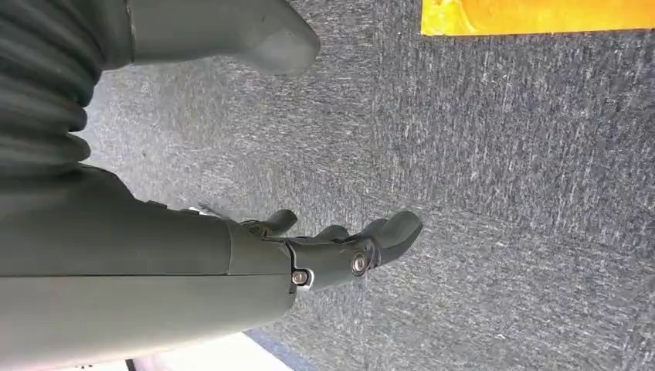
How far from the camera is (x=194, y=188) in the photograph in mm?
1237

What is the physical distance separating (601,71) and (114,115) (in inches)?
68.13

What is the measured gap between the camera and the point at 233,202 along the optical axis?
1.09m

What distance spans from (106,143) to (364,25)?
1614mm

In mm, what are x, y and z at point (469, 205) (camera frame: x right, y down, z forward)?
(251, 31, 594)

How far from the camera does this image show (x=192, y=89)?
1057mm

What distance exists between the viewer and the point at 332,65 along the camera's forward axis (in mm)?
687

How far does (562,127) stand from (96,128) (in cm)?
200.9

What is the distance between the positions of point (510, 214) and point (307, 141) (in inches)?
17.94

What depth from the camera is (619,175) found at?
1.474 ft

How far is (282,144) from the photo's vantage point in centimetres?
85.8

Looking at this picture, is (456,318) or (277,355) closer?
(456,318)

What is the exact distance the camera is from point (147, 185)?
1.51m

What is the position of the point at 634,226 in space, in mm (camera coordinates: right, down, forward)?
(423, 53, 457)

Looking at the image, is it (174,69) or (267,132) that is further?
(174,69)

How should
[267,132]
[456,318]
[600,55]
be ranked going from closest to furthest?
[600,55] → [456,318] → [267,132]

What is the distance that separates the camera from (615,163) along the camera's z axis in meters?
0.45

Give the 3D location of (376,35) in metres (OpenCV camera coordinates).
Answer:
(0.088, -0.276, 0.606)

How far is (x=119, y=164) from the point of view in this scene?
65.41 inches

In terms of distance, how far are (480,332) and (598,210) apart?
327 millimetres

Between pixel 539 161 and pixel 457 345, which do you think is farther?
pixel 457 345

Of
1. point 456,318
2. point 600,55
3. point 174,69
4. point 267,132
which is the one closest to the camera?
point 600,55

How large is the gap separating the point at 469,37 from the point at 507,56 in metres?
0.07
